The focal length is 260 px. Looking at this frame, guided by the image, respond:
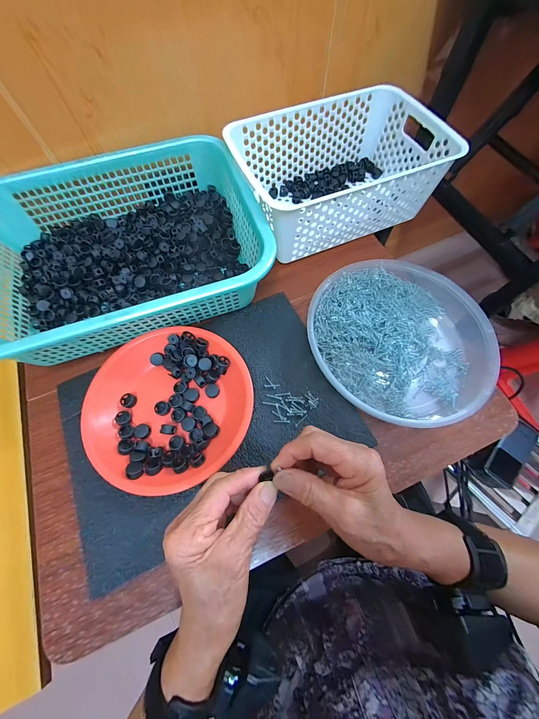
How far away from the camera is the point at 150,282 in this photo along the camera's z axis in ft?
1.29

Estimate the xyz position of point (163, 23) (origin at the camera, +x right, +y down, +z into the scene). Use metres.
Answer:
(-0.130, -0.414, 0.317)

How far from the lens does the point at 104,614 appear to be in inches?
10.05

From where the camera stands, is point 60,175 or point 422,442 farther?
point 60,175

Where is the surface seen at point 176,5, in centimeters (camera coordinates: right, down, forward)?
(-11.2, -42.5, 31.0)

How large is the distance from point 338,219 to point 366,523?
1.212ft

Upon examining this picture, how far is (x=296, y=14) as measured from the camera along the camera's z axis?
0.36m

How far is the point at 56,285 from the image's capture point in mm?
382

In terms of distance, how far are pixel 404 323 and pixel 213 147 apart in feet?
1.28

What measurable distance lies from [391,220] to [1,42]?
531mm

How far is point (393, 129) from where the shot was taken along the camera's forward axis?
0.45 m

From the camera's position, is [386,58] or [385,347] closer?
[385,347]

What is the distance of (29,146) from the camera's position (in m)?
0.36

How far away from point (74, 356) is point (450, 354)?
1.686ft

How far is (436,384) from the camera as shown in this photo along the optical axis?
334mm

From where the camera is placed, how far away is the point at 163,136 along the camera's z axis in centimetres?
41.1

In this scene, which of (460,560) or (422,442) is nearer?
(460,560)

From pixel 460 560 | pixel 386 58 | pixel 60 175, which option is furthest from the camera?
pixel 386 58

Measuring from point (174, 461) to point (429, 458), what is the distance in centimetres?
30.2

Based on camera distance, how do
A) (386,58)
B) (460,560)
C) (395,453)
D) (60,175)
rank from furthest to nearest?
(386,58) → (60,175) → (395,453) → (460,560)

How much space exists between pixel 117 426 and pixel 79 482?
0.233 feet

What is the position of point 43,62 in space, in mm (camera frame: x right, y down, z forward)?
(-268, -353, 306)

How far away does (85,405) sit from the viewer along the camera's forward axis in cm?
30.5
